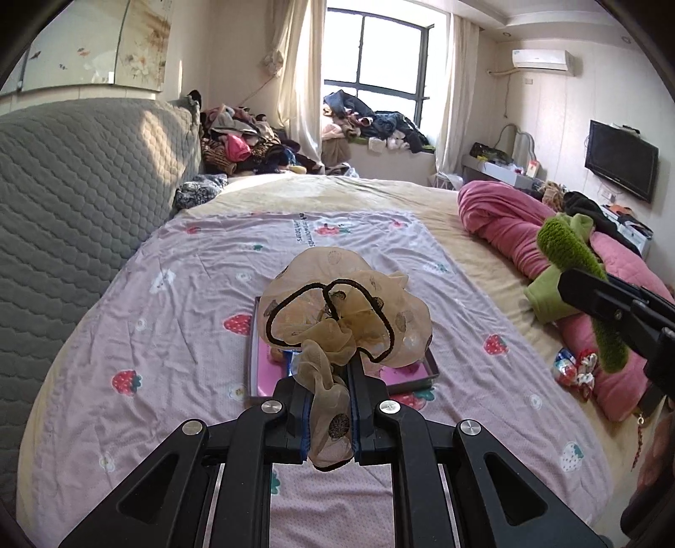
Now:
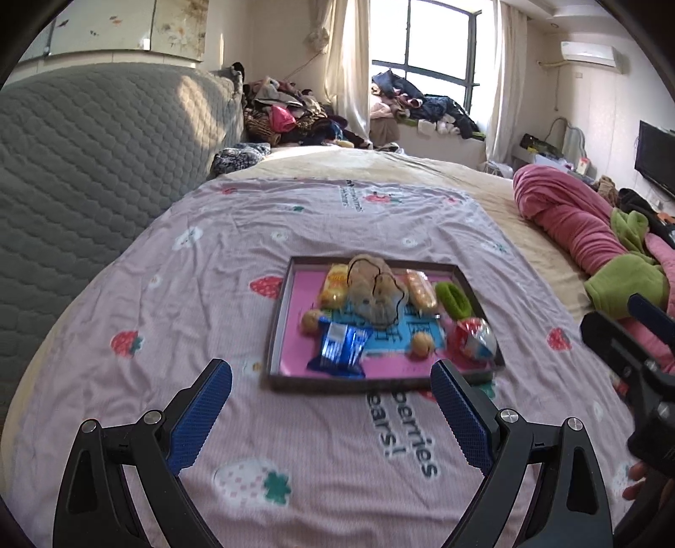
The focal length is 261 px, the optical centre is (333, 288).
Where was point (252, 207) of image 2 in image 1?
[216, 247]
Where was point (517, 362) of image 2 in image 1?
[453, 369]
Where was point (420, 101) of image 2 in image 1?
[370, 119]
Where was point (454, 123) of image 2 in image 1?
[404, 139]
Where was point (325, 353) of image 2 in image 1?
[291, 376]
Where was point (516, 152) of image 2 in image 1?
[466, 161]
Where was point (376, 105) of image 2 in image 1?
[327, 126]
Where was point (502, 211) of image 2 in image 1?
[447, 228]
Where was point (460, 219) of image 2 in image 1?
[404, 243]
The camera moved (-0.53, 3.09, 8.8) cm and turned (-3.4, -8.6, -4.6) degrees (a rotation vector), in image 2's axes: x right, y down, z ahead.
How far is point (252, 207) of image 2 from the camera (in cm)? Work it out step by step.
Match in image 1: (216, 247)
Lens distortion: too large to triangulate
Depth by eye ≈ 63.8 cm
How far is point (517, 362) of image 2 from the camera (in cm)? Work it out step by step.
Match in image 1: (453, 369)
Lens distortion: too large to triangulate
Depth by eye ≈ 30.9 cm
